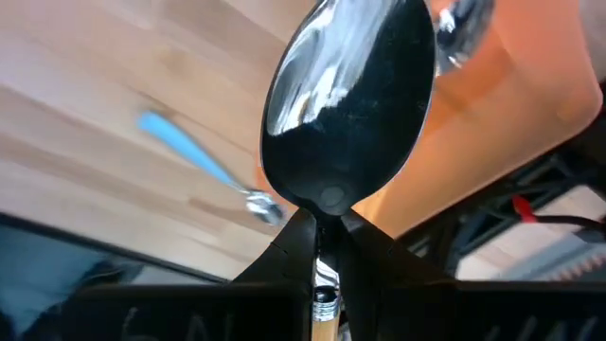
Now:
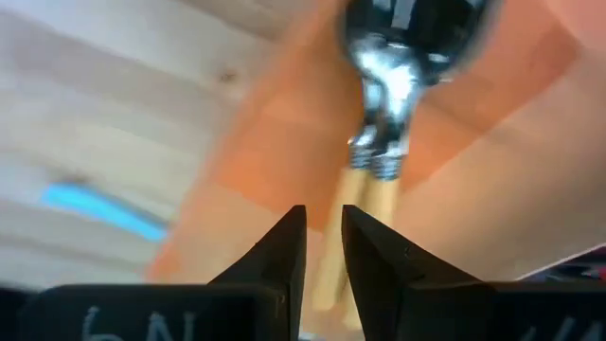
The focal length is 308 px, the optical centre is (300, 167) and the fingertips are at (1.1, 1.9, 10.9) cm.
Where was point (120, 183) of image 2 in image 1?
[195, 117]
